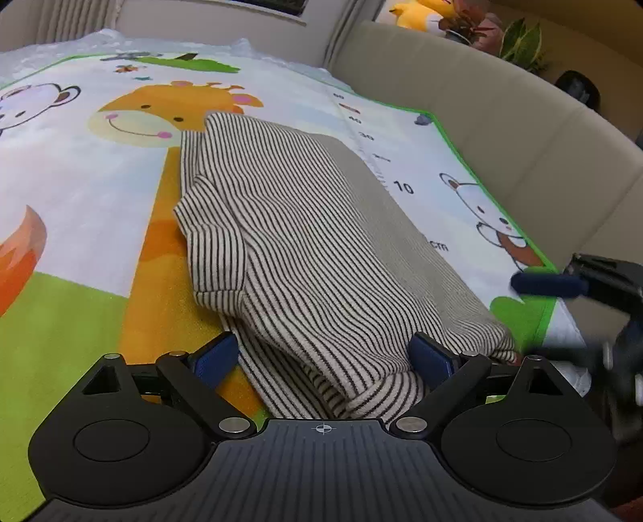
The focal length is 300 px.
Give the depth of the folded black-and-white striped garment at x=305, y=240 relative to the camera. Its depth is about 17.4 cm.
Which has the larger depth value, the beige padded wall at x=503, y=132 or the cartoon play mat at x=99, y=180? The beige padded wall, I'd say.
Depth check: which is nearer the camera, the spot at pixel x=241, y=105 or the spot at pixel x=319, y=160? The spot at pixel x=319, y=160 is closest.
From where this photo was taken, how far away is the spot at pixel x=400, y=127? Its depth is about 67.9 cm.
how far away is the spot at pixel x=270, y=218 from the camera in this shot The depth is 17.7 cm.
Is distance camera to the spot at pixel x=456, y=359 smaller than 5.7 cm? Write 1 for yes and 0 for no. 0
